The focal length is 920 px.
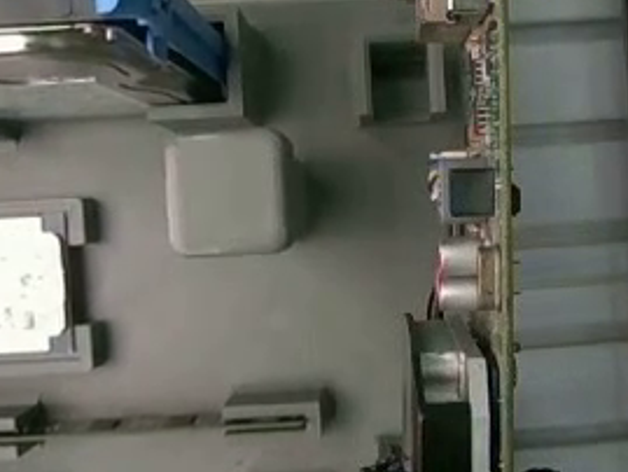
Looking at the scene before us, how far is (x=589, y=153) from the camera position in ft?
1.15

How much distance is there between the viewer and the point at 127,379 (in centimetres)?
36.4

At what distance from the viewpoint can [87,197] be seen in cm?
36.4

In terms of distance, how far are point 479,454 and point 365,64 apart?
0.20 meters

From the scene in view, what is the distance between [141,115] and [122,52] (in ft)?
0.44

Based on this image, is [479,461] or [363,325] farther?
[363,325]

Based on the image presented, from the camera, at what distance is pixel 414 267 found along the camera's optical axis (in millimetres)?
355

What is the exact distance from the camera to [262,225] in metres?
0.22

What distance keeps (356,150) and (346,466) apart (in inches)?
4.82

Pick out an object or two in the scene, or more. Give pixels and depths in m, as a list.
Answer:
- gpu [456, 382]: 0.147 m

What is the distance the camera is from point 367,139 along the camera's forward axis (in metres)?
0.35

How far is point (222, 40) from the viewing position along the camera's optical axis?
12.63 inches

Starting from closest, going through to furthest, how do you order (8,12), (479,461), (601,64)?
1. (479,461)
2. (8,12)
3. (601,64)

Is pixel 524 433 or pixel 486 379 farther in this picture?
pixel 524 433

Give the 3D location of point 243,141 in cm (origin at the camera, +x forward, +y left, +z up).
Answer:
(21.8, 1.6, 2.2)

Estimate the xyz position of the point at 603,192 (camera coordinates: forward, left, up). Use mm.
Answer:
(352, -114, 17)

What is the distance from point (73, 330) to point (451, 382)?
23.3 centimetres

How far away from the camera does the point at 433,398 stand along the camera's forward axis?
0.479ft
